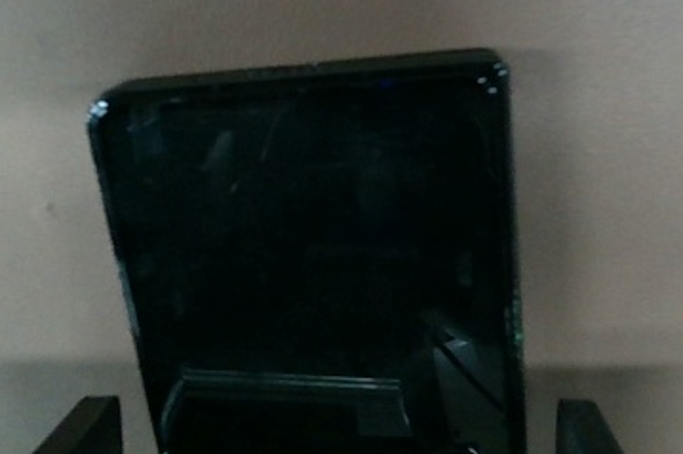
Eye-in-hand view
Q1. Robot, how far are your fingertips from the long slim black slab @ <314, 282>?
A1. 5.1 cm

